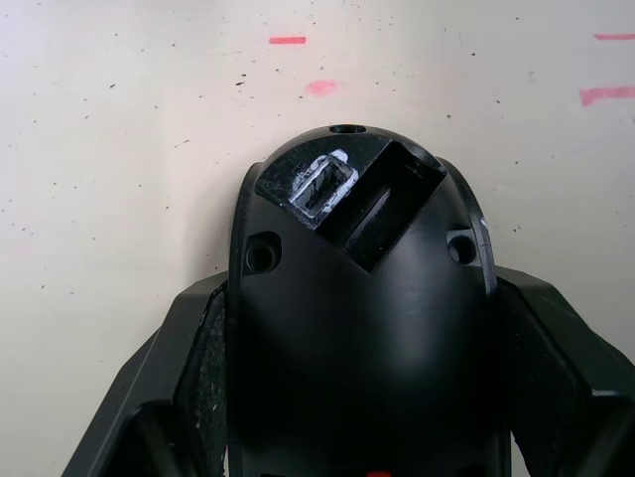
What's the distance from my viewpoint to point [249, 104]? 115 millimeters
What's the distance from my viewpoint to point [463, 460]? 74 millimeters
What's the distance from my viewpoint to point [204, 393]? 66 millimeters
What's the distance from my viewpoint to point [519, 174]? 109 millimeters
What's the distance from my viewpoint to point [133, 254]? 104 millimeters
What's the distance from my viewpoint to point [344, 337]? 75 millimeters
